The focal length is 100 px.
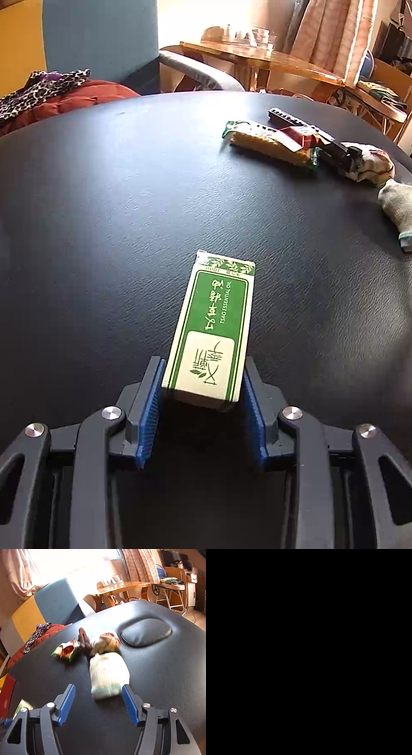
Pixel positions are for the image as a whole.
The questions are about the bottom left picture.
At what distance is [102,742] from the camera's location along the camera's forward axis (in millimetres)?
99

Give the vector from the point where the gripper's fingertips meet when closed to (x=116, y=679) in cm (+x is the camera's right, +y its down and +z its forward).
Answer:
(2.6, -0.8, 1.3)

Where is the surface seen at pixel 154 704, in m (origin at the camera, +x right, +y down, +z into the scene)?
(0.083, 0.079, 0.121)

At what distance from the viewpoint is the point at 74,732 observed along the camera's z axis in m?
0.120

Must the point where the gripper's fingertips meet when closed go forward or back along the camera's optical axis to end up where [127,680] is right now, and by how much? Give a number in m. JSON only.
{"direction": "forward", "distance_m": 0.019}

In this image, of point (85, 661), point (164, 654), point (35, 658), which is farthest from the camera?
point (35, 658)

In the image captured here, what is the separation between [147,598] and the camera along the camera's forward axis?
2.695 feet

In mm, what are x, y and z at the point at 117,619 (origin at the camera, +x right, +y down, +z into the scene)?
(53, -119, 342)

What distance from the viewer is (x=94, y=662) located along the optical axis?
0.561ft

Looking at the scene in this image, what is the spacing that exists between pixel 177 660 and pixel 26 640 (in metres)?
1.251

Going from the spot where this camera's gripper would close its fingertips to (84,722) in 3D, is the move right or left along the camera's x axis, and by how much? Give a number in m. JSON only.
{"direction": "left", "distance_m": 0.026}

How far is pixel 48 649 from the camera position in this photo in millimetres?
358

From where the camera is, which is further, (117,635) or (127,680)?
(117,635)

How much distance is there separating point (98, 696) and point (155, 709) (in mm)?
98

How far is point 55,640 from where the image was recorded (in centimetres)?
39.5

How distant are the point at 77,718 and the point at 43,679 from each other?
173 millimetres

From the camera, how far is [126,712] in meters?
0.127

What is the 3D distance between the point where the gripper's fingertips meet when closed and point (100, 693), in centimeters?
2.1

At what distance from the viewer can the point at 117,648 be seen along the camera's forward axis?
0.707 feet

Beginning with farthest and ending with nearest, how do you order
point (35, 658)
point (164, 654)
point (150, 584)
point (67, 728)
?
point (150, 584), point (35, 658), point (164, 654), point (67, 728)

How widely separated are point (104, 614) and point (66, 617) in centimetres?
61.7

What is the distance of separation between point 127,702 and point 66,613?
97.0 cm

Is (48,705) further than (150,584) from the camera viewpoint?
No

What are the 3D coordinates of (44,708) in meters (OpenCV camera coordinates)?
(-0.049, 0.047, 0.061)

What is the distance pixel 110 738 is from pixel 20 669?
0.504m

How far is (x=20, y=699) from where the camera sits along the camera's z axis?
0.210 metres
